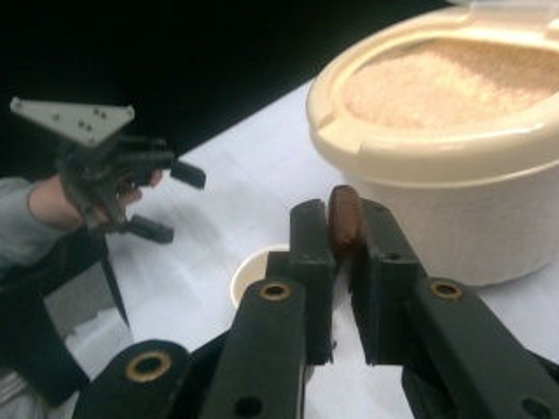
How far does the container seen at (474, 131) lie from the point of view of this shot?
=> around 7.1 inches
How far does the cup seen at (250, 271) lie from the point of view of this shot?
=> around 11.5 inches
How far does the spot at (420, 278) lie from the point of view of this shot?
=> around 3.0 inches
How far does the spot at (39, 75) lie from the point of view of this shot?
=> around 40.4 inches
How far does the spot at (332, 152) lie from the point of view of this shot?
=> around 8.9 inches
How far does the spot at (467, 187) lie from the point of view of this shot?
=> around 7.8 inches
